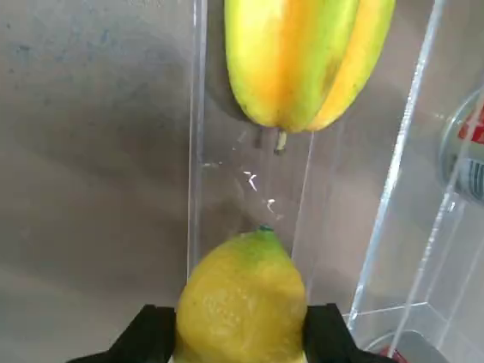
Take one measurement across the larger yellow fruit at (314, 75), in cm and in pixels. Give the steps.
True span ≈ 6.2 cm
Edges: (229, 75), (370, 75)
Span in the image = 370 - 229 = 141 px
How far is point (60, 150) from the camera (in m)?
0.163
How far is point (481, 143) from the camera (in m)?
0.120
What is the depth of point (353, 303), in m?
0.281
